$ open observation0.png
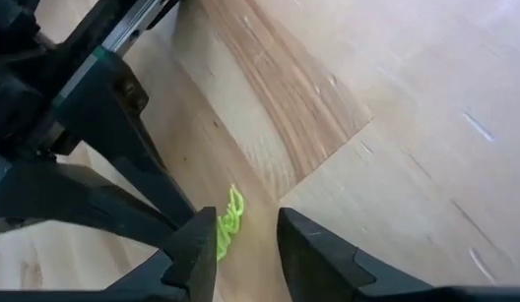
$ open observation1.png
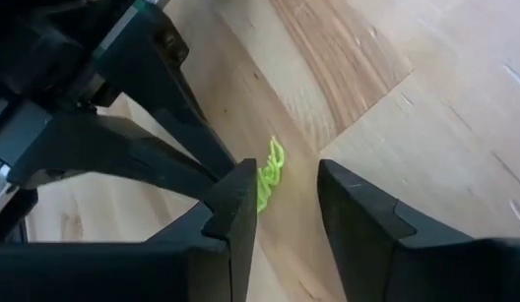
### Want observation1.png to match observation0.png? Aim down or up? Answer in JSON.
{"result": "up"}

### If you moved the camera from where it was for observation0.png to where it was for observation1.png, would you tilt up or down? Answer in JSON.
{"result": "down"}

